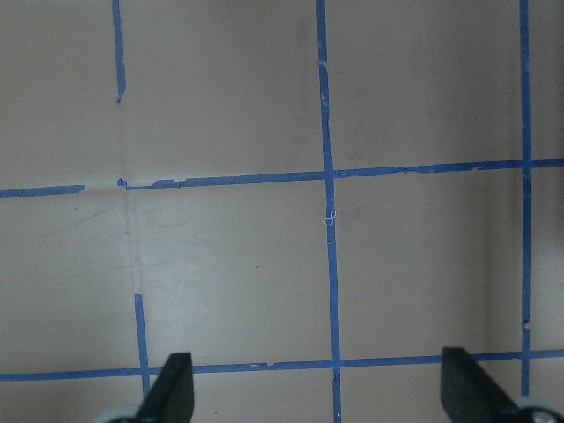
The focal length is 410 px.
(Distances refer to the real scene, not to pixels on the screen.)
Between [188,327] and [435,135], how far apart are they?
390 mm

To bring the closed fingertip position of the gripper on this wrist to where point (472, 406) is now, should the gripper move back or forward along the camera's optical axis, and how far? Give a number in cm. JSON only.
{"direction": "back", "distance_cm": 3.9}

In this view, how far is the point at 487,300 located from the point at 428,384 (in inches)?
5.18

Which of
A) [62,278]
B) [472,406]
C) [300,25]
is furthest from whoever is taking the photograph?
[62,278]

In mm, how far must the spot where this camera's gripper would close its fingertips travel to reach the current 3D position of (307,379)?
396

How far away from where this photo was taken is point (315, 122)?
19.44 inches

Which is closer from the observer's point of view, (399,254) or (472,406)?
(472,406)

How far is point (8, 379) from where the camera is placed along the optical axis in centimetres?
52.9

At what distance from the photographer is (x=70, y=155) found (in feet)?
1.647

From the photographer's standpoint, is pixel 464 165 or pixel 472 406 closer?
pixel 472 406

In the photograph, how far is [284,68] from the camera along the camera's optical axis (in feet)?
1.603

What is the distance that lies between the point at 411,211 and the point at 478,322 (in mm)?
165

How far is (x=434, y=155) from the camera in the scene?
1.624ft

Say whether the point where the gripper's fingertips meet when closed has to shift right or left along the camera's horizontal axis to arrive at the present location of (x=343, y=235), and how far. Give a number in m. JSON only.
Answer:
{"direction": "right", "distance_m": 0.059}

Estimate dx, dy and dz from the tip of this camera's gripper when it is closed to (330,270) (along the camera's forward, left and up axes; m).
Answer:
(0.350, -0.044, -0.017)

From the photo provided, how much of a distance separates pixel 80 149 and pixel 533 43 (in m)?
0.561

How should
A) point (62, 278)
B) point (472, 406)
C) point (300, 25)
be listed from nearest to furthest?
point (472, 406)
point (300, 25)
point (62, 278)

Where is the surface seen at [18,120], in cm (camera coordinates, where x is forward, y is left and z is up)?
(49.9, 33.0, 10.9)

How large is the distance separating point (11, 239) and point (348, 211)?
1.399 feet

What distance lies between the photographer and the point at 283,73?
48.9 cm

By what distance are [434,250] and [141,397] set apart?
0.420 meters

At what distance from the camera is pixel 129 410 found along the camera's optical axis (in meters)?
0.530

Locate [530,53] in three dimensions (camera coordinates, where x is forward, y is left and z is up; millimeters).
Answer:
(482, -290, 185)

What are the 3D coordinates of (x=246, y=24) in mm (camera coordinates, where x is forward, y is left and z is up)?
(485, 49, 220)

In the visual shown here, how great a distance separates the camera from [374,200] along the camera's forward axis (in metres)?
0.501

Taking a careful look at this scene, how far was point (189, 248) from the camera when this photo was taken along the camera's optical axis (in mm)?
510

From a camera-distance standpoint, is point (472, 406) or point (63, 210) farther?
point (63, 210)
